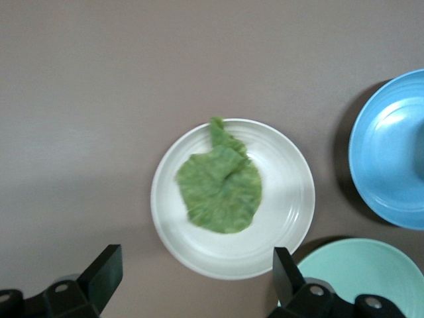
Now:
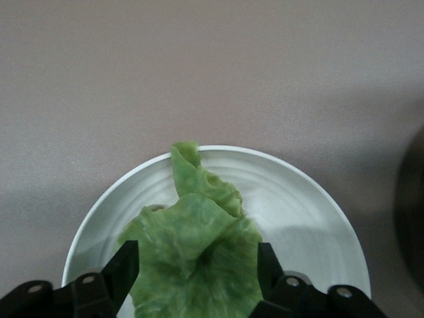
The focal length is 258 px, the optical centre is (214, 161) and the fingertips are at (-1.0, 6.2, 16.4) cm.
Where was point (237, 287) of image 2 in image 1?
[245, 198]
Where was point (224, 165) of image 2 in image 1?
[236, 130]
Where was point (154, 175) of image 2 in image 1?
[197, 136]
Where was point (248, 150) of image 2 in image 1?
[250, 120]
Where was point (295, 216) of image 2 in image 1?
[276, 158]
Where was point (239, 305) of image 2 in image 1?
[246, 207]
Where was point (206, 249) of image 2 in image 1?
[228, 175]
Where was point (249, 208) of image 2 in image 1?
[250, 154]
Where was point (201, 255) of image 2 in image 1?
[225, 179]
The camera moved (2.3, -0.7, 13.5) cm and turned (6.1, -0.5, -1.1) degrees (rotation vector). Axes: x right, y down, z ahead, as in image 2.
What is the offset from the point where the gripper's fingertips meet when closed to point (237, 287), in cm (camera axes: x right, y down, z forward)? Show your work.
Match in image 1: (245, 198)
Lens distortion: small
Without the rotation = (245, 198) rotated by (-6.1, 0.5, 1.1) degrees = (247, 227)
Disparity in y = 227 − 287 = -60 px
Pixels from centre = 227 − 161 = 66 px
Depth = (focal length × move down − pixels from centre × move ahead) ÷ disparity = (258 × (-0.7) − 66 × 13.5) ÷ (-60) = (-180.6 − 891) ÷ (-60) = -1071.6 ÷ (-60) = 17.9 cm
Right of the camera = (x − centre x) × depth ÷ focal length = (237 − 214) × 17.9 ÷ 258 = 1.6 cm
Down from the camera = (y − centre y) × depth ÷ focal length = (287 − 161) × 17.9 ÷ 258 = 8.7 cm
Offset = (right, down, depth) − fingertips = (1.6, 8.7, 17.9) − (-1.0, 6.2, 16.4) = (2.6, 2.5, 1.5) cm
Between the fingers? no
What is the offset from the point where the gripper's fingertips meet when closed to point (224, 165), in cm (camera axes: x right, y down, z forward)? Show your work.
Match in image 1: (236, 130)
Lens distortion: small, but the shift is too small to rely on once the turn is undone
Depth by eye ≈ 16.9 cm
Right of the camera = (x − centre x) × depth ÷ focal length = (224 − 214) × 16.9 ÷ 258 = 0.7 cm
Down from the camera = (y − centre y) × depth ÷ focal length = (165 − 161) × 16.9 ÷ 258 = 0.3 cm
Offset = (right, down, depth) − fingertips = (0.7, 0.3, 16.9) − (-1.0, 6.2, 16.4) = (1.7, -5.9, 0.5) cm
Between the fingers? no
